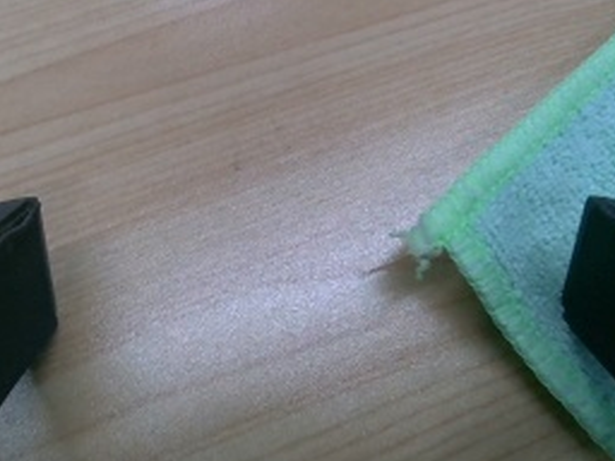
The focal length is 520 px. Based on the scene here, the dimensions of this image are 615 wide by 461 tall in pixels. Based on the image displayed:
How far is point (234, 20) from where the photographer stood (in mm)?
119

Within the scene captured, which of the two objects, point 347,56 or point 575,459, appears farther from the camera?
point 347,56

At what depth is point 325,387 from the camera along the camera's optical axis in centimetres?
9.2

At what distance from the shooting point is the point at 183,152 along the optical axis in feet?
0.35

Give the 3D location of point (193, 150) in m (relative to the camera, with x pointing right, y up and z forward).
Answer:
(-0.024, 0.017, 0.106)

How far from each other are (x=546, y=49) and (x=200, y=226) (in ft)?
0.29

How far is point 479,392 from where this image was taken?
94 millimetres

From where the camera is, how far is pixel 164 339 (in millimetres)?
92

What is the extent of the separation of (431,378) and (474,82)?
0.07 metres

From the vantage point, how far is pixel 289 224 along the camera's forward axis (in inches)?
4.01

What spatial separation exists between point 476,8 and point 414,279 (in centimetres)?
7.0

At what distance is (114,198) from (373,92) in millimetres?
59

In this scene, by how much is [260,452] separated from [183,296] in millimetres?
30

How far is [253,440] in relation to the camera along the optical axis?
88 mm

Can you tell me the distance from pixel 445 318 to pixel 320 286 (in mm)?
24

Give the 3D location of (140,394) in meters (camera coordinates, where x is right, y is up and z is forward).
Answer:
(-0.029, -0.028, 0.089)

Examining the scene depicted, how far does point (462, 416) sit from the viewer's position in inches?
3.61

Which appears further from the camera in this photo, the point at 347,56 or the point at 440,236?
the point at 347,56

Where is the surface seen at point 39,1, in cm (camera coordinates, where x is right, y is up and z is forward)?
(-6.3, 5.4, 11.7)

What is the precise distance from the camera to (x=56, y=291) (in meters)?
0.09
